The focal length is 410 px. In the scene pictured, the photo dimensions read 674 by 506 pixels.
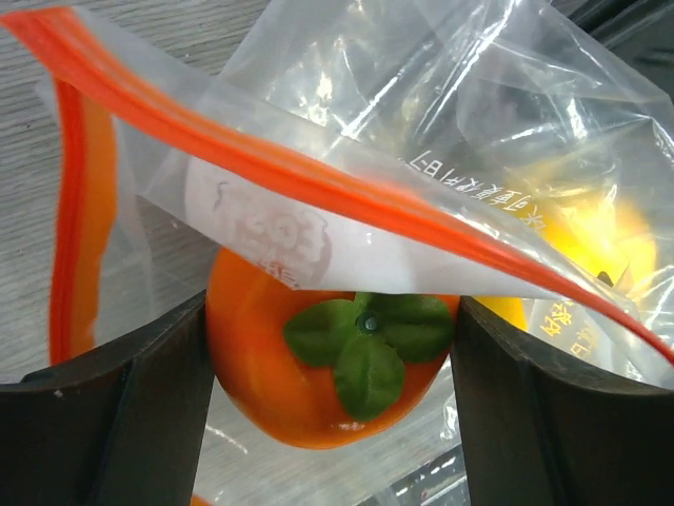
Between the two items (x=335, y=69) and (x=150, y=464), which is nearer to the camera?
(x=150, y=464)

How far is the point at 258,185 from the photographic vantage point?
0.294 ft

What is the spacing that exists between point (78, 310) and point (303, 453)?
0.123 meters

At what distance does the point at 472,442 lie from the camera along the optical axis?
0.382 feet

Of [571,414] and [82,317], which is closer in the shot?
[571,414]

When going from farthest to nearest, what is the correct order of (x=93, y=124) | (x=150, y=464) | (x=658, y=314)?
1. (x=658, y=314)
2. (x=93, y=124)
3. (x=150, y=464)

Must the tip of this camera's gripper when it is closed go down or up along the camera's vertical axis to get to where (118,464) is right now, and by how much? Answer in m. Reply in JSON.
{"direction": "down", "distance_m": 0.023}

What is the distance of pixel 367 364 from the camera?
4.30 inches

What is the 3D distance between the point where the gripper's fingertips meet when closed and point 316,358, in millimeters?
43

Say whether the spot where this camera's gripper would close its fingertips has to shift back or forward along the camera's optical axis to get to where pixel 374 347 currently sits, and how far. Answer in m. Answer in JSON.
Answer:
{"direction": "back", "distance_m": 0.039}

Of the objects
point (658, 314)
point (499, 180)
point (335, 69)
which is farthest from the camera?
point (658, 314)

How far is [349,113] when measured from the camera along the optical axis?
0.177 meters

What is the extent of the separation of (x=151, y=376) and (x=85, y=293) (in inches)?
3.42

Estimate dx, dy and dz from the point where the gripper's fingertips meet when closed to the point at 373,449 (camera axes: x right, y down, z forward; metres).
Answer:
(0.022, 0.087, 0.070)

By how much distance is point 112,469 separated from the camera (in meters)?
0.076

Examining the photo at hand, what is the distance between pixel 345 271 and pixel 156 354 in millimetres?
47

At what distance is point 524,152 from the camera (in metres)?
0.206

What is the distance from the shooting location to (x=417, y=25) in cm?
17.8

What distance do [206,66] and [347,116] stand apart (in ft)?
0.194

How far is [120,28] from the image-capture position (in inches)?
5.70

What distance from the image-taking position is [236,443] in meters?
0.191

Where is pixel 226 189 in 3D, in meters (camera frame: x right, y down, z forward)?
(-0.024, -0.015, 0.092)

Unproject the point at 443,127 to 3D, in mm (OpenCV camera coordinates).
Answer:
(50, -59, 191)

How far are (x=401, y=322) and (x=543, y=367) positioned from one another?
0.132 feet

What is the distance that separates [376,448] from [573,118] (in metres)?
0.202

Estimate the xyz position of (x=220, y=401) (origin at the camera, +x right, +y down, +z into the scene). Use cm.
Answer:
(-5.2, 6.6, 18.5)
